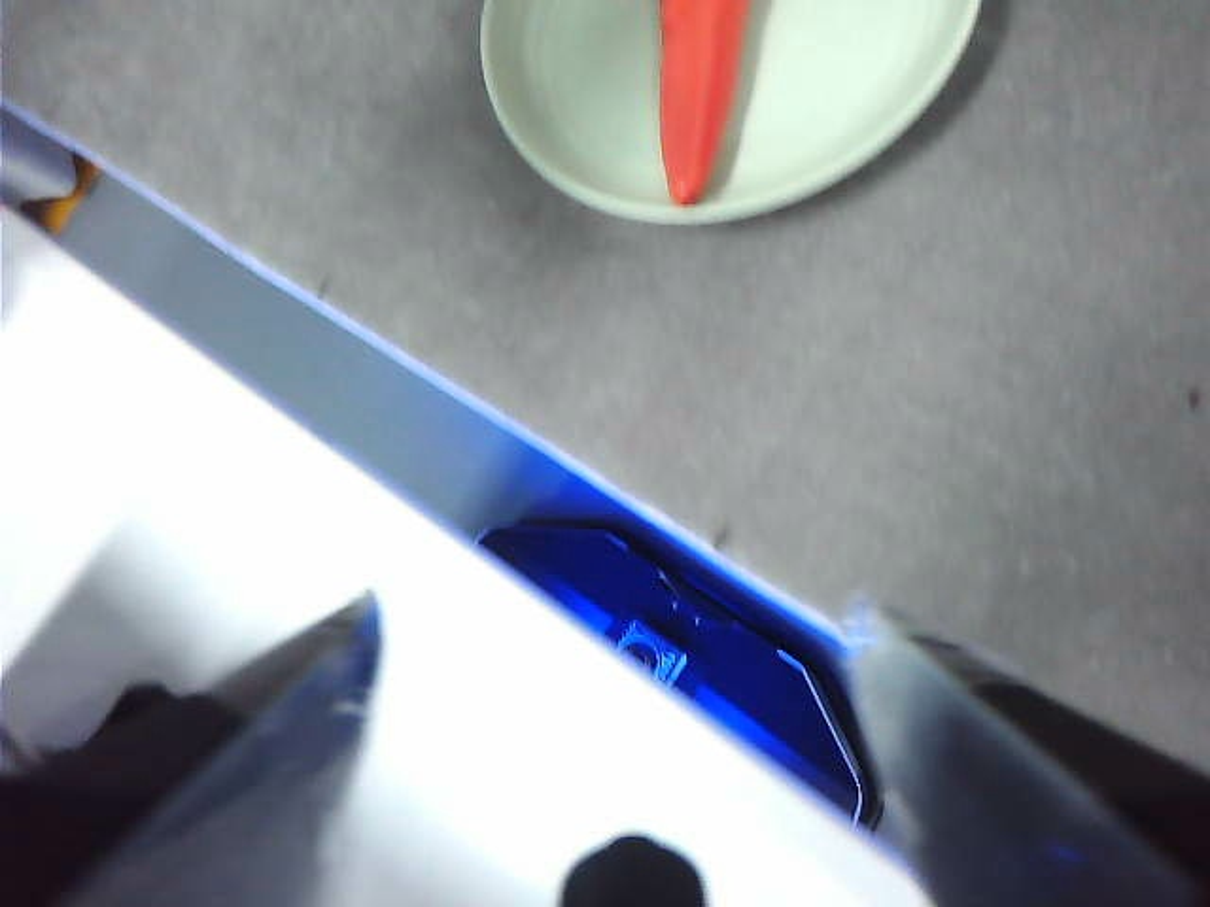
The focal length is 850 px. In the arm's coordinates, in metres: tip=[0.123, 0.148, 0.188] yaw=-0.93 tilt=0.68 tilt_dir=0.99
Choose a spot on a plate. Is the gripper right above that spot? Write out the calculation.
Plate: pixel (566, 114)
Going straight down, the gripper lands at: (750, 651)
Gap right in the picture: about -0.072 m
Gap up in the picture: about 0.227 m
Picture right, in the arm's axes = (cos(yaw), sin(yaw)) = (cos(-0.93), sin(-0.93)) = (0.598, -0.802)
Picture up, in the arm's axes = (-sin(yaw), cos(yaw)) = (0.802, 0.598)
Move = gap right * picture right + gap up * picture up = -0.072 * (0.598, -0.802) + 0.227 * (0.802, 0.598) = (0.139, 0.193) m
Goal = tip + move = (0.123, 0.148) + (0.139, 0.193) = (0.262, 0.341) m
Length of the move = sqrt(0.139^2 + 0.193^2) = 0.238 m
Lined up (within 0.02 m)? 0.238 >= 0.02, so no
